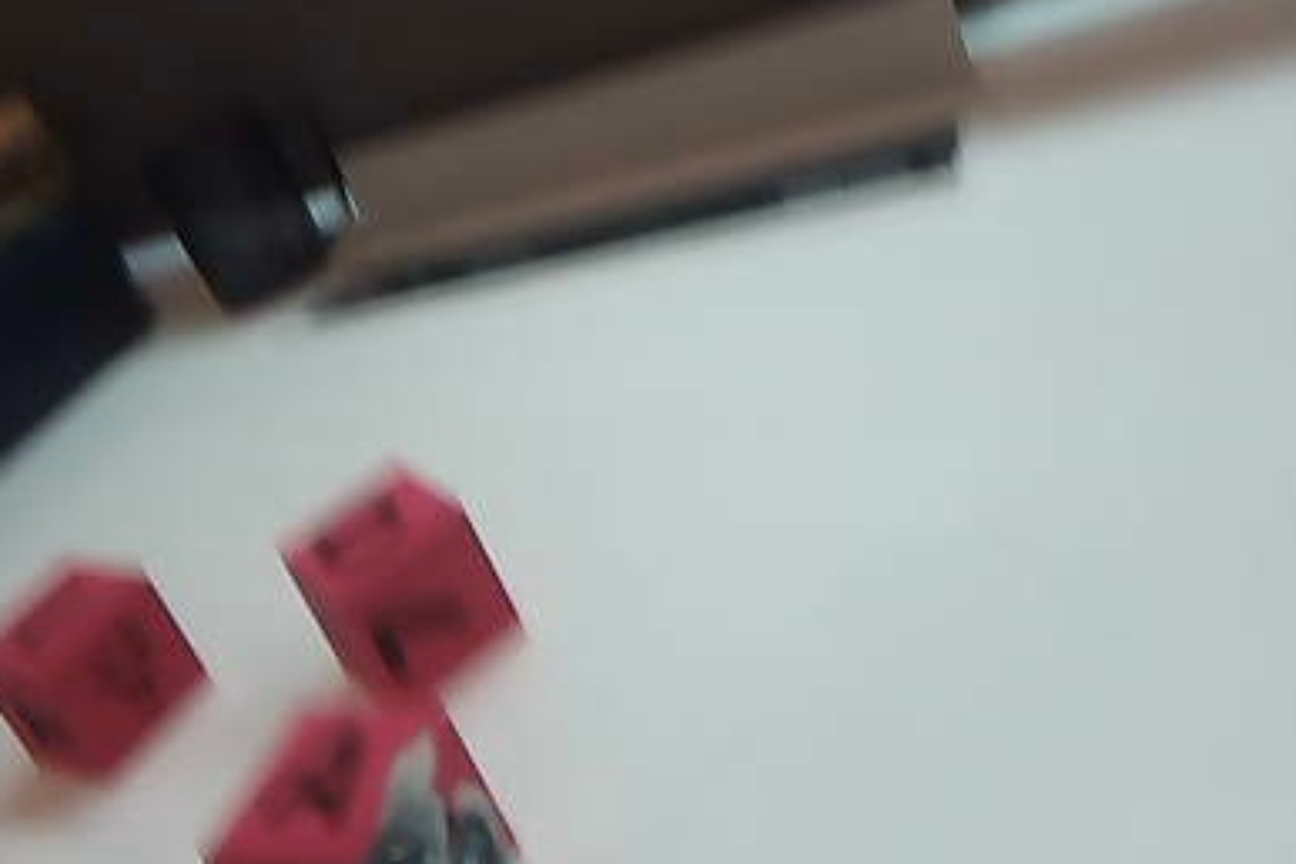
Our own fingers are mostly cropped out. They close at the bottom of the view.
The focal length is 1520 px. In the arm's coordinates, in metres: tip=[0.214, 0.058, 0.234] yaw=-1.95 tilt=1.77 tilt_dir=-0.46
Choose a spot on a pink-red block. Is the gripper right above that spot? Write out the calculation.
Pink-red block: pixel (303, 818)
Spot straight below the gripper: below the image
Error right in the image ≈ -0.137 m
Error up in the image ≈ 0.239 m
Image right, in the arm's axes = (cos(yaw), sin(yaw)) = (cos(-1.95), sin(-1.95)) = (-0.370, -0.929)
Image up, in the arm's axes = (-sin(yaw), cos(yaw)) = (0.929, -0.370)
Move = error right × image right + error up × image up = -0.137 × (-0.370, -0.929) + 0.239 × (0.929, -0.370) = (0.273, 0.039) m
New position = tip + move = (0.214, 0.058) + (0.273, 0.039) = (0.487, 0.097) m
Length of the move = √(0.273² + 0.039²) = 0.276 m
Lined up (within 0.02 m)? 0.276 ≥ 0.02, so no
